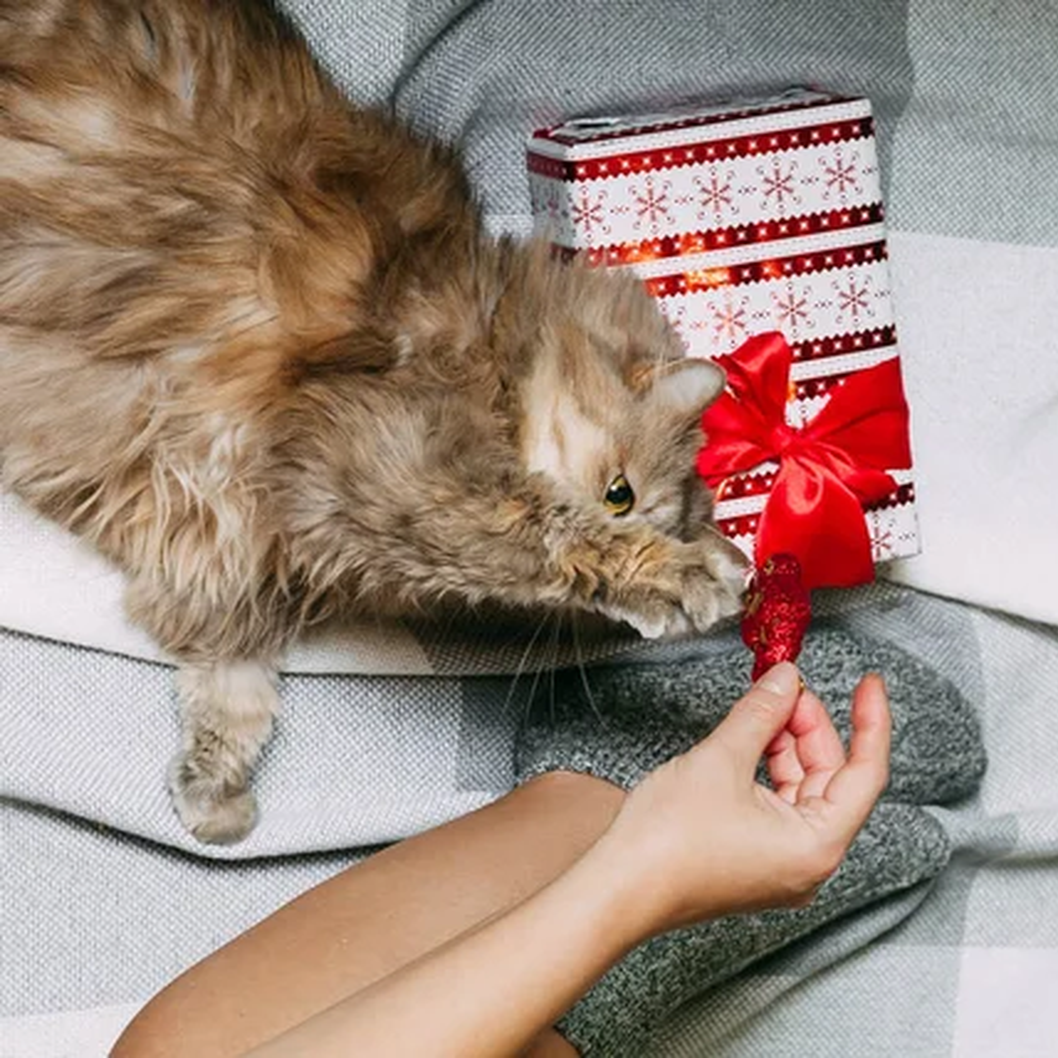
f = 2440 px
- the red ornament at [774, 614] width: 2.8cm
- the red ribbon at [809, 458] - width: 10.1cm
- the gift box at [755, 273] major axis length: 24.5cm
